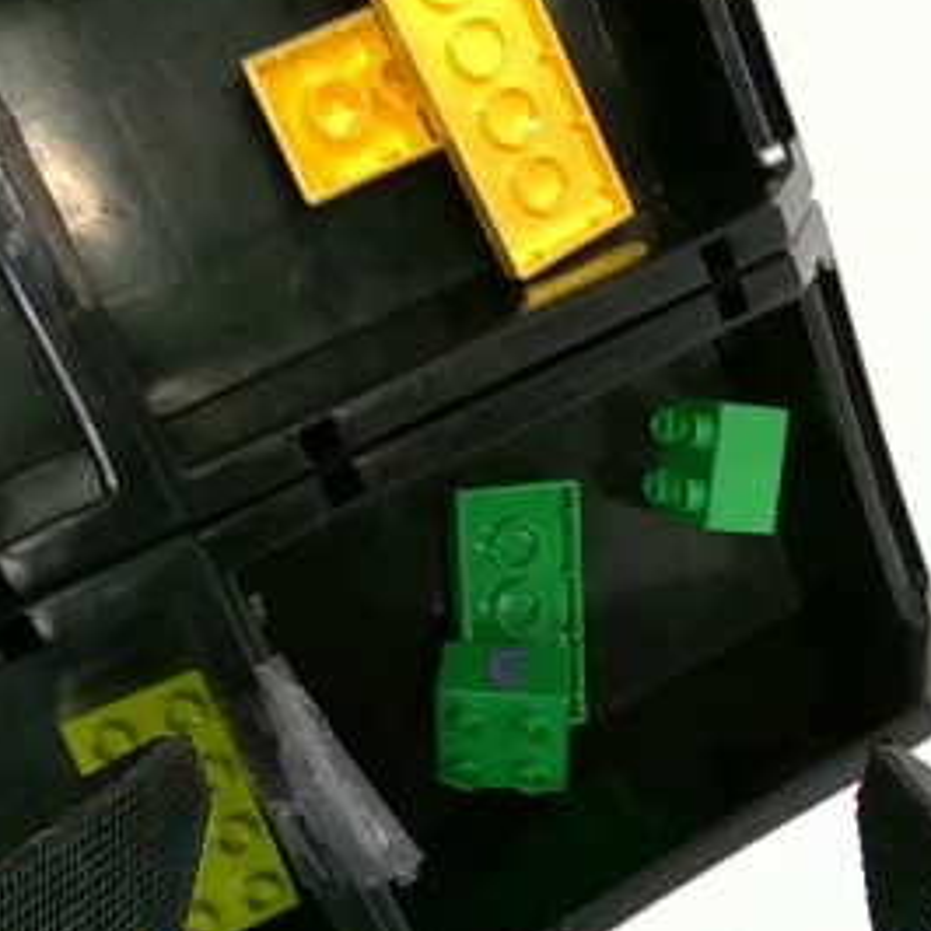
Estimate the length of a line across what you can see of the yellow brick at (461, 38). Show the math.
Real size ≈ 3.1 cm
Edges: (410, 62), (541, 3)
Size in the image = √((541 - 410)² + (62 - 3)²) = 144 px
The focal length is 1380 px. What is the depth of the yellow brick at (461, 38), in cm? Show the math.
Distance from the camera = focal length · real size / size in the image = 1380 · 3.1 / 144 = 29.7 cm
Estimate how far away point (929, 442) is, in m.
0.395
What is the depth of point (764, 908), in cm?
40.7
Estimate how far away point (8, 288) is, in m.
0.221
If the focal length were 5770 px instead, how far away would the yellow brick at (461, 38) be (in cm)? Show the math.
Distance from the camera = focal length · real size / size in the image = 5770 · 3.1 / 144 = 124.2 cm
